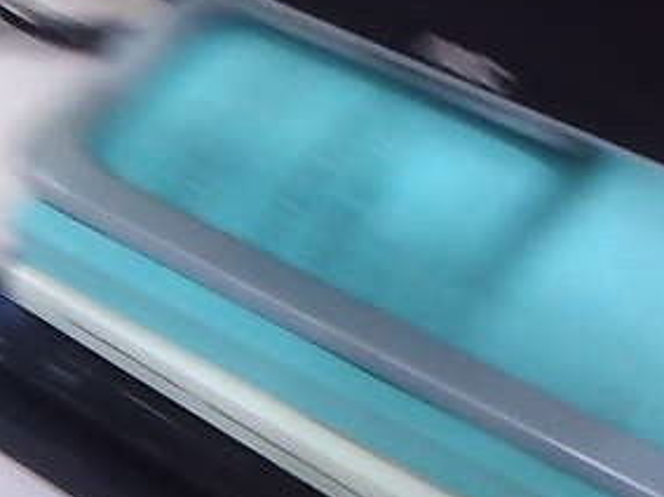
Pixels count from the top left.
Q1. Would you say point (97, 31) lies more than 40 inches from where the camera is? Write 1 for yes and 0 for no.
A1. 0

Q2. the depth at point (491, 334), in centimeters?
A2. 36.5 centimeters

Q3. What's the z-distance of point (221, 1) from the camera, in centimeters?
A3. 45.5 centimeters

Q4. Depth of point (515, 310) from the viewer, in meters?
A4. 0.373 meters

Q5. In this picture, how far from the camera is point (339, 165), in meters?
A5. 0.406 meters

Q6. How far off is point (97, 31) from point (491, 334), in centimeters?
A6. 31.4 centimeters

